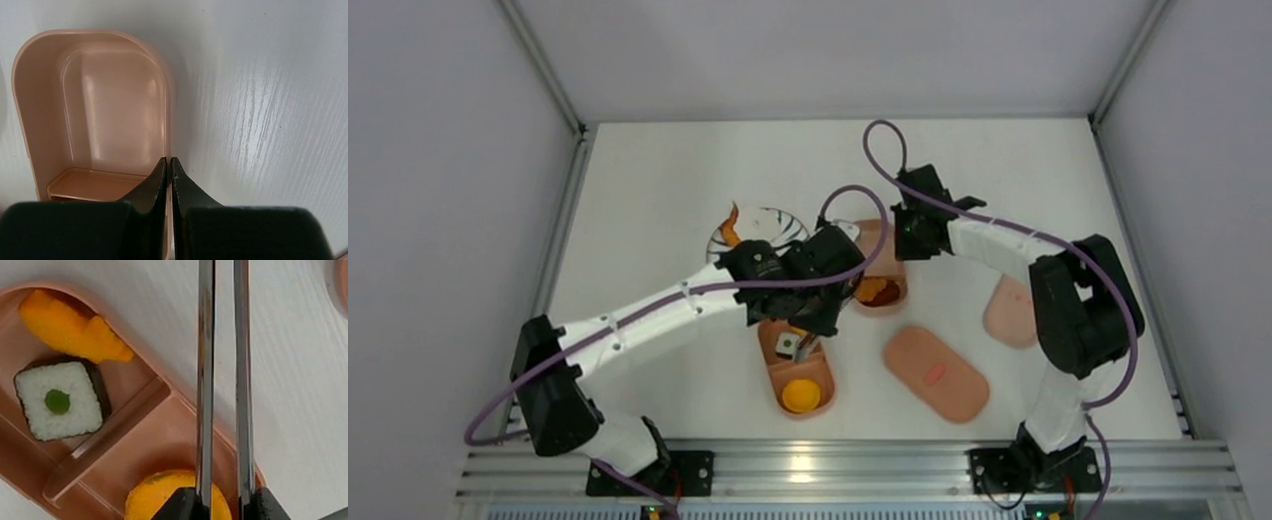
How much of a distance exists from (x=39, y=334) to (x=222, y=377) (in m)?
0.105

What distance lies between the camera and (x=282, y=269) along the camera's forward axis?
27.6 centimetres

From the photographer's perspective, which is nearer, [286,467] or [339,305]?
[339,305]

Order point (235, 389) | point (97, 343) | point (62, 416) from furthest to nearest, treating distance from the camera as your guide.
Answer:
1. point (235, 389)
2. point (62, 416)
3. point (97, 343)

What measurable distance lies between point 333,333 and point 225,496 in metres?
0.118

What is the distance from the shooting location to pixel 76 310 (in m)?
0.247

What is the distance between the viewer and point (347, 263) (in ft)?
0.880

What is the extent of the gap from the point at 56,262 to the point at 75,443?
0.104m

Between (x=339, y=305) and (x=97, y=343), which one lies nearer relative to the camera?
(x=97, y=343)

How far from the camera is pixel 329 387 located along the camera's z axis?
29.7cm

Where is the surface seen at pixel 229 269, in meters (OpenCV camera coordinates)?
(0.031, -0.067, 0.275)

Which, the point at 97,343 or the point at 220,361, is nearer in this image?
the point at 97,343

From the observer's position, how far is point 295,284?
0.915 ft

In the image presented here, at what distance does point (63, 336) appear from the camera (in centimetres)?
25.2

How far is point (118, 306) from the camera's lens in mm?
281

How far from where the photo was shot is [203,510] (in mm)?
124

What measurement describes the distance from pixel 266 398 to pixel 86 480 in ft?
0.403

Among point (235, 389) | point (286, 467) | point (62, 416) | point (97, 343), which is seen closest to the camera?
point (97, 343)

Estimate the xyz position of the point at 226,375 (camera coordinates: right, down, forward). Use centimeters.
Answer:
(3.2, -0.8, 29.1)

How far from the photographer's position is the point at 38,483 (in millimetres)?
279

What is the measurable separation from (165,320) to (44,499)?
12.2 centimetres

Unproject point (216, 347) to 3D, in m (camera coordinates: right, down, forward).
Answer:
(0.025, -0.024, 0.283)

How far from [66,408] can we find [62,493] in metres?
0.048
